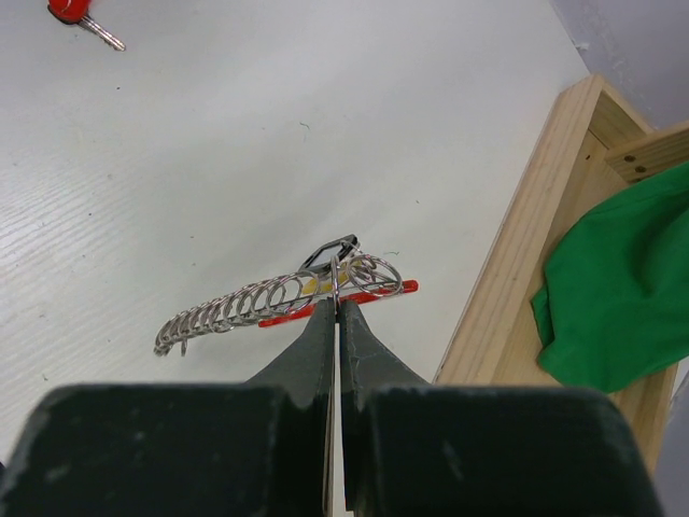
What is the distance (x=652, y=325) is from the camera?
0.438 meters

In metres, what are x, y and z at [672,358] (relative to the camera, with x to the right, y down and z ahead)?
(0.331, 0.099, 0.419)

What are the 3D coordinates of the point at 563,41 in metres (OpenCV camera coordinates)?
(0.273, -0.272, 0.518)

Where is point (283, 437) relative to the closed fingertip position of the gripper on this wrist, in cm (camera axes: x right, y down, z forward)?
(-0.4, 0.0, -10.9)

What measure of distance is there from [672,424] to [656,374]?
0.411ft

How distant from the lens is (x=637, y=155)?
19.10 inches

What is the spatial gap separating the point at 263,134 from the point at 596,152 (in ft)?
1.337

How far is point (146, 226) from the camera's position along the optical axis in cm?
30.1

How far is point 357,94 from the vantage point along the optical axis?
387mm

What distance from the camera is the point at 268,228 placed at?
33.7 cm

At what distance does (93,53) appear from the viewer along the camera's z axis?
0.990 ft

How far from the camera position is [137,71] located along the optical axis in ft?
1.025

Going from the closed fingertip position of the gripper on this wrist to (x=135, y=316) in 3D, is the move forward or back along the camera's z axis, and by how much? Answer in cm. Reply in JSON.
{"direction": "forward", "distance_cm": 14.1}

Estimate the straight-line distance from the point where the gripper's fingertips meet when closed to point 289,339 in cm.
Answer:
19.2

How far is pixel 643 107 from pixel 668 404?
0.372 metres

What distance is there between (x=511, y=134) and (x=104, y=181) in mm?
399

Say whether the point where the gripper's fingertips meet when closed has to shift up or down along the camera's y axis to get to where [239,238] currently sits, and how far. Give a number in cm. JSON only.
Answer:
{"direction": "up", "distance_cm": 3.3}

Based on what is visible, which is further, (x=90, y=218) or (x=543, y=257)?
(x=543, y=257)

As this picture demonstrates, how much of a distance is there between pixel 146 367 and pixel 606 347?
440mm

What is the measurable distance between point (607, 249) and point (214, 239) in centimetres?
37.8

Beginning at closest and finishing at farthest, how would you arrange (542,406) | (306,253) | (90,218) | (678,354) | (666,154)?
(542,406)
(90,218)
(306,253)
(678,354)
(666,154)

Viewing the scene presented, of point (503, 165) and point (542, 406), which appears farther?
point (503, 165)

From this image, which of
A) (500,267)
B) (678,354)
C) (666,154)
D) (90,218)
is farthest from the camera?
(666,154)

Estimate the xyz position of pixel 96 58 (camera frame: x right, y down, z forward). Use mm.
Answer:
(-180, -146, 302)

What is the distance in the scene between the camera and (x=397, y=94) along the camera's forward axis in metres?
0.406

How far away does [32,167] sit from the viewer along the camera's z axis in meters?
0.278

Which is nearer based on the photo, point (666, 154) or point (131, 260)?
point (131, 260)
